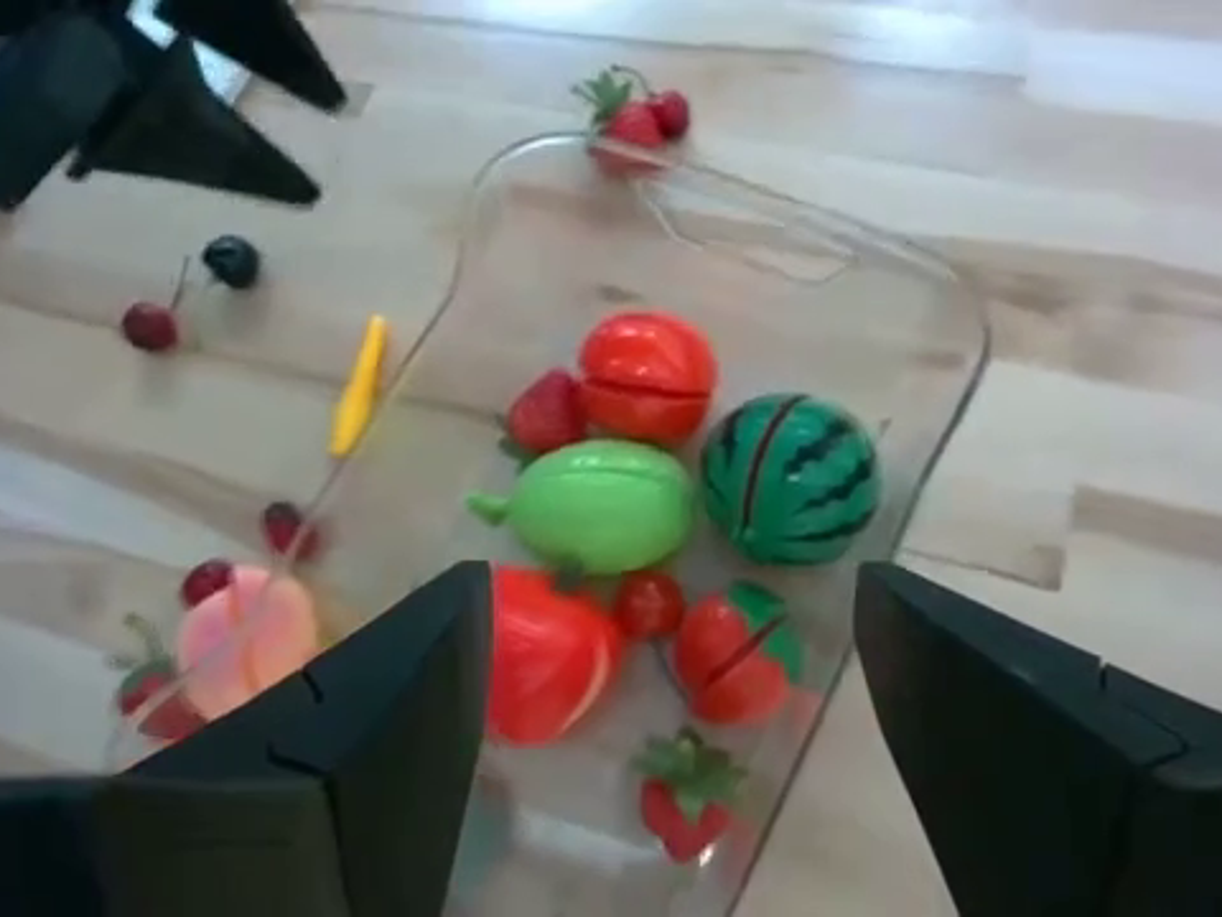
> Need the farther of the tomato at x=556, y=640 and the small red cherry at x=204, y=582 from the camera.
The small red cherry
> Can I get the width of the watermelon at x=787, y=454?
6 centimetres
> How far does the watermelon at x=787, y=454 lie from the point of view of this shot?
27 centimetres
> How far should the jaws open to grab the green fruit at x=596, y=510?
4 centimetres
